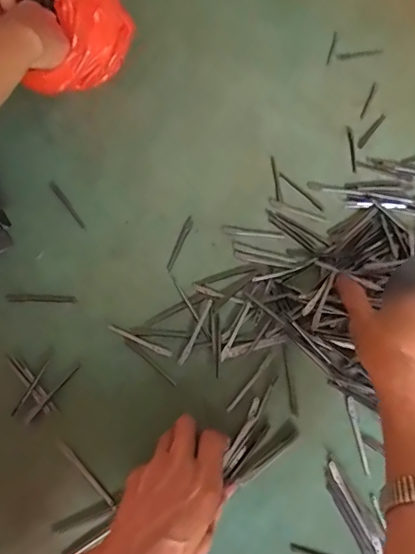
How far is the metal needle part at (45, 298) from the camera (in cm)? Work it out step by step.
Edges: (5, 297), (76, 298)
Physical size ≈ 6.8 cm
Apparent size = √((76 − 5)² + (298 − 297)²) = 71 px
Focal length ≈ 470 px
Depth = focal length × physical size ÷ apparent size = 470 × 6.8 ÷ 71 = 45.0 cm
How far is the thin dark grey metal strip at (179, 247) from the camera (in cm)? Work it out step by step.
Edges: (192, 217), (167, 269)
Physical size ≈ 6.0 cm
Apparent size = √((192 − 167)² + (269 − 217)²) = 58 px
Depth = focal length × physical size ÷ apparent size = 470 × 6.0 ÷ 58 = 48.6 cm
